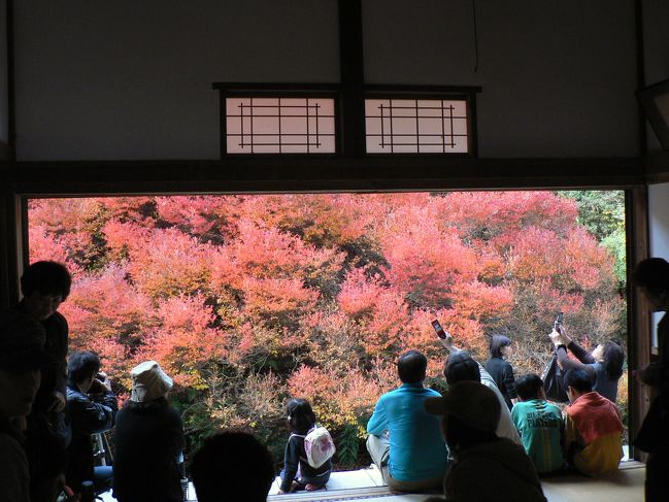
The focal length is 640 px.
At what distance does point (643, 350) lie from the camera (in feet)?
13.2

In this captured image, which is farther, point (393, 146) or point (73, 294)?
point (73, 294)

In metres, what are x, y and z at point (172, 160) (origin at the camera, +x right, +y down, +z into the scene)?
(-0.87, -0.49, 3.44)

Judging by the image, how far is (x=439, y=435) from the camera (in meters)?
3.46

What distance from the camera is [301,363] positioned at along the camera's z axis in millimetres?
7250

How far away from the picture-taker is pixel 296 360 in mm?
7238

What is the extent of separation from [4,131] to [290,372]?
15.2 feet

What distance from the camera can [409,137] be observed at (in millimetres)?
3827

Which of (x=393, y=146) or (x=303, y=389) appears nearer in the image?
(x=393, y=146)

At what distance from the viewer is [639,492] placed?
3404mm

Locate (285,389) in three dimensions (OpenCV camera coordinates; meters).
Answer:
(-0.55, 1.54, 7.17)

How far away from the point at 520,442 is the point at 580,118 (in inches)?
76.9

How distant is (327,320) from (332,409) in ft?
3.34

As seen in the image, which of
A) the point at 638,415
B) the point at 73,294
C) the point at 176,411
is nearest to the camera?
the point at 176,411

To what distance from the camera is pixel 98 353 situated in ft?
22.4

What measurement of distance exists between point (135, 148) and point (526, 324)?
554 cm

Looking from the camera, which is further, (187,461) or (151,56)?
(187,461)

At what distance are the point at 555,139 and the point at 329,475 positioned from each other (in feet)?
9.15

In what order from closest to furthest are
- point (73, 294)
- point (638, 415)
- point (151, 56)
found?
point (151, 56), point (638, 415), point (73, 294)

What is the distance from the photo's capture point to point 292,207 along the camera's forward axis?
289 inches

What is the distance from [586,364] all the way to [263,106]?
2.84 m

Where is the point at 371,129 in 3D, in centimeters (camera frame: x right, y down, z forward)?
(22, -71, 377)

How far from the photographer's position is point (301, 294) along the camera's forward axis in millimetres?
7105
